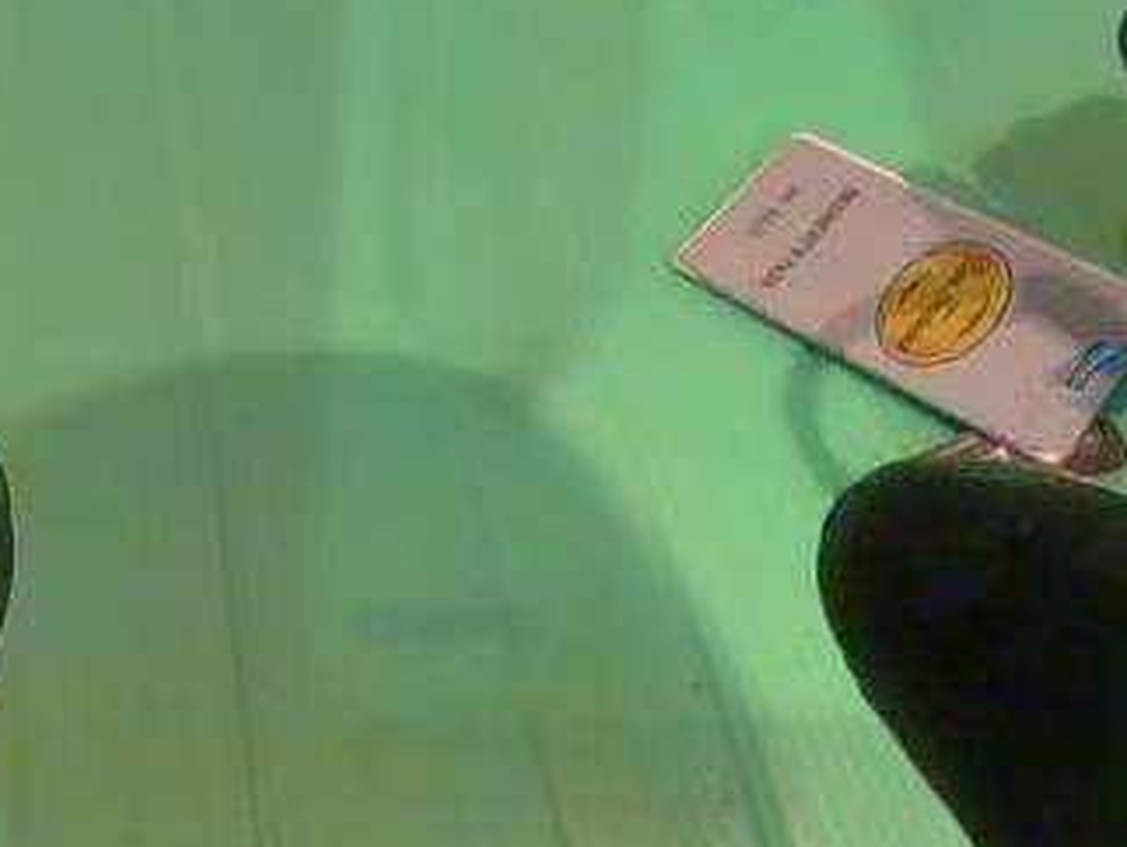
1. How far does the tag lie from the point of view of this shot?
Depth: 27.9 centimeters.
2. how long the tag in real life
It's about 8.0 centimeters long.
